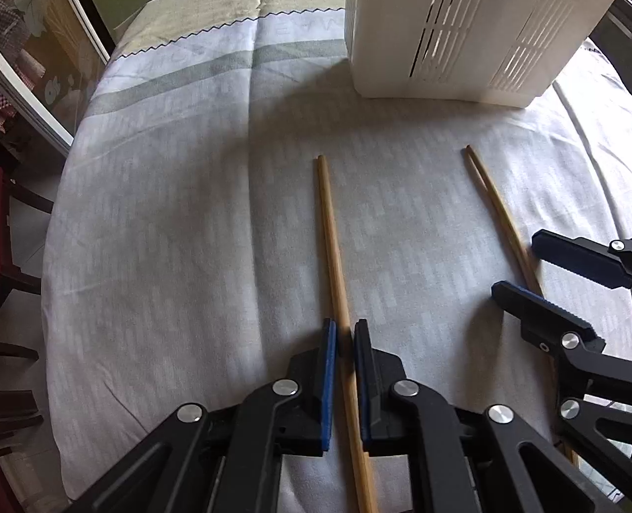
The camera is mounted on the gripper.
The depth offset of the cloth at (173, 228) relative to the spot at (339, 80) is -2.3 cm.
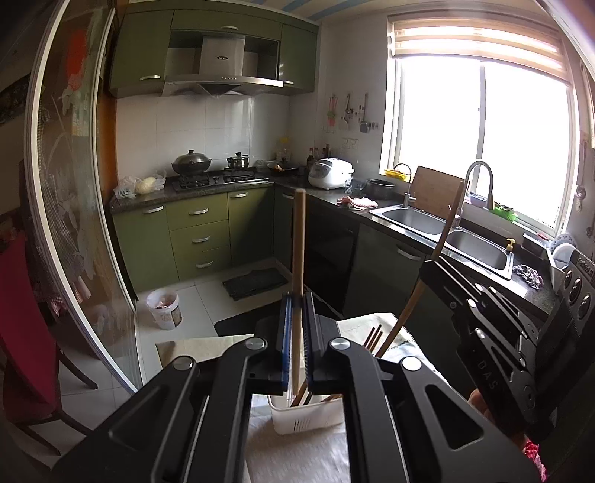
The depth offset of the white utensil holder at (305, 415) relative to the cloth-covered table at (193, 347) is -21.5 cm.
